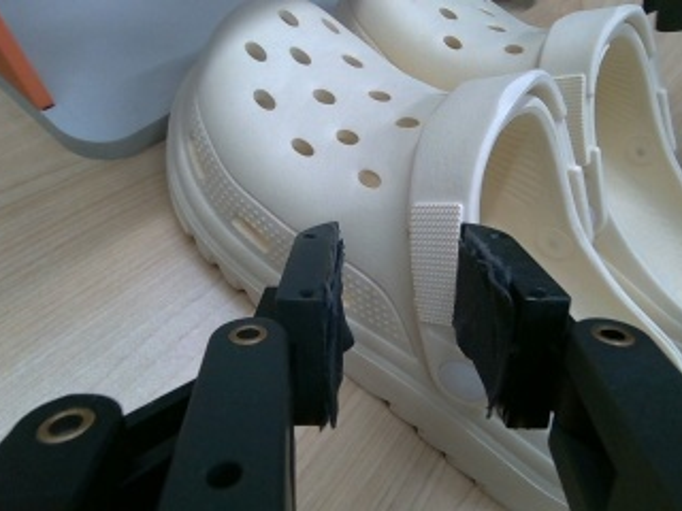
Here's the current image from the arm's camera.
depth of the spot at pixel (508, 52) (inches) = 8.0
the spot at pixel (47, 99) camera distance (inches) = 7.9
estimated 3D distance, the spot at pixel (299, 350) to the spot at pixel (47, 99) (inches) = 7.4
